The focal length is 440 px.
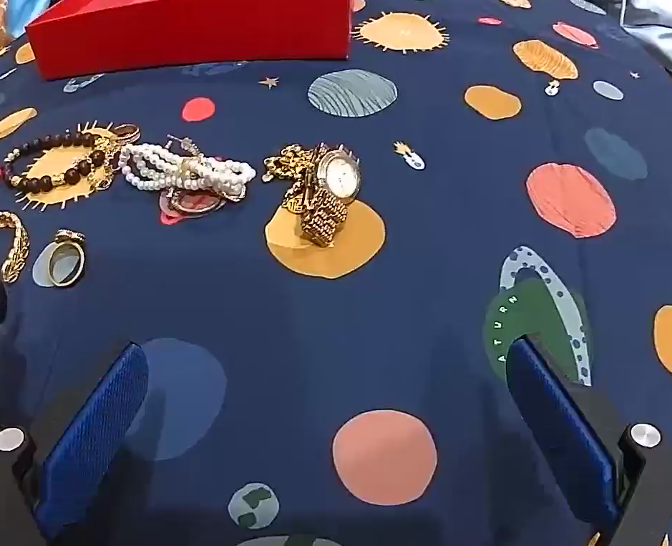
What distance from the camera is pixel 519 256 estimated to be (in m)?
0.164

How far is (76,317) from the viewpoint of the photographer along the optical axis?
0.489 feet

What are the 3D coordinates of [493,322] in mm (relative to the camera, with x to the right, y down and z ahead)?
(55, 18, 147)

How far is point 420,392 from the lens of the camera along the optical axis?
0.134m

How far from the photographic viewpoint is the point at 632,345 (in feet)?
0.450

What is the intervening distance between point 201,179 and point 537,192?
0.488 ft

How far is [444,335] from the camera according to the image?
0.475ft

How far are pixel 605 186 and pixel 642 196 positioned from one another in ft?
0.077

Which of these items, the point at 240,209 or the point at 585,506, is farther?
the point at 240,209

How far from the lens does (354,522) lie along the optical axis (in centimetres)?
11.0

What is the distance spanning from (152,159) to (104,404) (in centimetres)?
12.6

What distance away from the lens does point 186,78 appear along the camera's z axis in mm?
247

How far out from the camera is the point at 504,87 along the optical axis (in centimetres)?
24.0

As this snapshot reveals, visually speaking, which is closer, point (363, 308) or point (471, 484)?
point (471, 484)

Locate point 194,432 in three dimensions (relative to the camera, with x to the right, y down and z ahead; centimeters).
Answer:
(-4.3, 5.0, 12.6)

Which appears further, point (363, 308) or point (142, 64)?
point (142, 64)

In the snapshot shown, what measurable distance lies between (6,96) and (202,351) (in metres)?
0.296

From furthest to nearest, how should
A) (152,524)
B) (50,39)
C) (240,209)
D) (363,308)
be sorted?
1. (50,39)
2. (240,209)
3. (363,308)
4. (152,524)

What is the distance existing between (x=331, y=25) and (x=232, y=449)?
0.766ft

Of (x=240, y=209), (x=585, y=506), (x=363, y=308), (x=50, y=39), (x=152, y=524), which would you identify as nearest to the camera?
(x=585, y=506)

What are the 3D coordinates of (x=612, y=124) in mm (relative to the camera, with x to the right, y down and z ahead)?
(171, -86, 222)

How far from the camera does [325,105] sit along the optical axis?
8.91 inches

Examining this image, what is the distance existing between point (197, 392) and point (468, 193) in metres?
0.135
